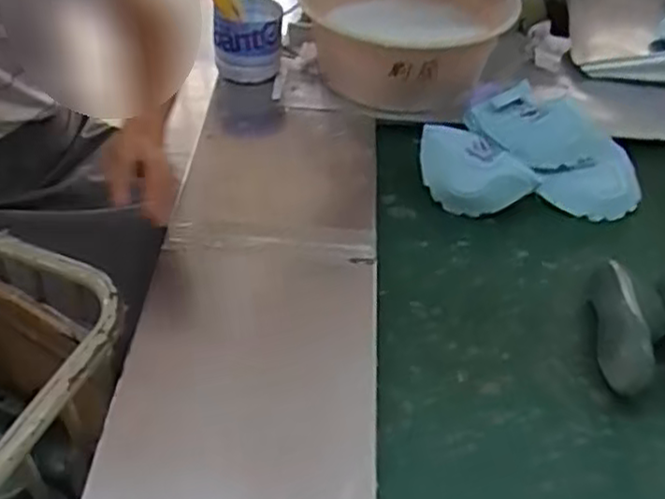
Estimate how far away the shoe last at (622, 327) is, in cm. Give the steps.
Edge pixels: (614, 260), (631, 396)
Physical size: about 13.8 cm
Apparent size = sqrt((631 - 614)^2 + (396 - 260)^2) = 137 px
Focal length: about 730 px
Distance from the camera = focal length * physical size / apparent size = 730 * 13.8 / 137 = 73.5 cm
